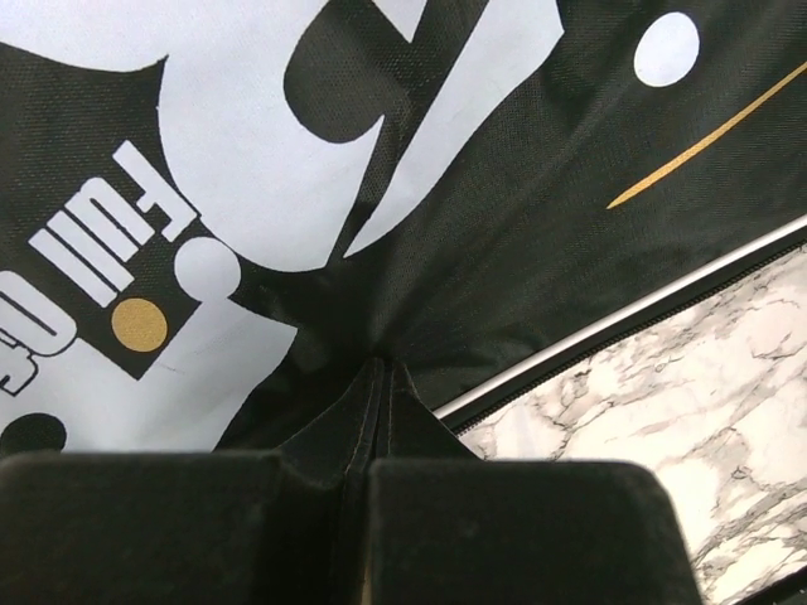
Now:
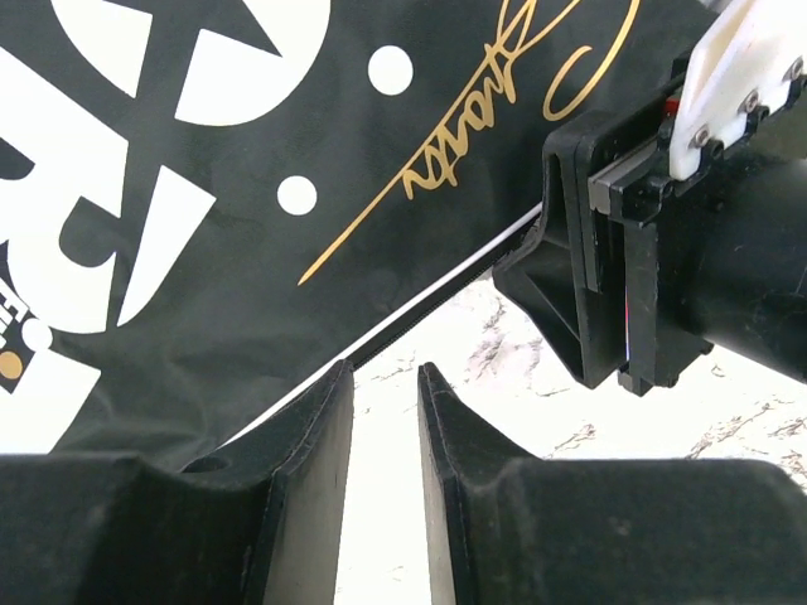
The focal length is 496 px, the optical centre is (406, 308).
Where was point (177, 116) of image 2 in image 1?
out of view
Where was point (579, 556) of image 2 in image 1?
on the gripper
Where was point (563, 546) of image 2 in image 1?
on the gripper
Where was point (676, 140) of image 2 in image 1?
out of view
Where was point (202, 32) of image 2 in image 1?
out of view
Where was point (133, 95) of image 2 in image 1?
out of view
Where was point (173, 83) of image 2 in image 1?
out of view
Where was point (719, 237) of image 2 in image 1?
out of view
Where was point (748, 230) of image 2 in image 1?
out of view
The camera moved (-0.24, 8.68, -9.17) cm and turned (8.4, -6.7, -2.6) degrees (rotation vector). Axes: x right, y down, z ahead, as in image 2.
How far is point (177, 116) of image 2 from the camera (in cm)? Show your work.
Match in image 1: out of view, so can't triangulate
Depth ≈ 18.8 cm
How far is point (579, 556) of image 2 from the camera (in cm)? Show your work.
Match in image 1: it moves with the camera, so can't triangulate
Depth ≈ 3.0 cm
